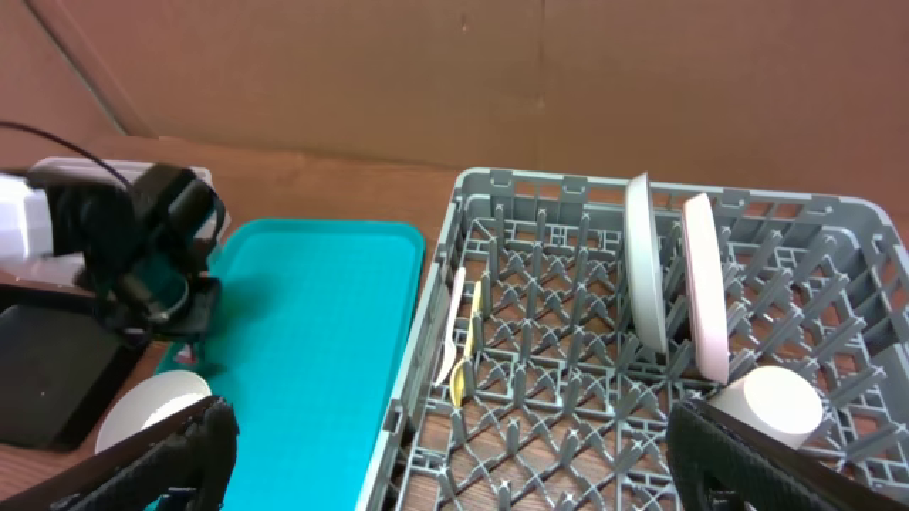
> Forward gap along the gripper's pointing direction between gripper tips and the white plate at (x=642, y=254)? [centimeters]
roughly 28.5 cm
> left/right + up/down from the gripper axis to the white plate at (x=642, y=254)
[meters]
right 0.161 m, then down 0.091 m
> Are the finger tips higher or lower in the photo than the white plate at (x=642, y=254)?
lower
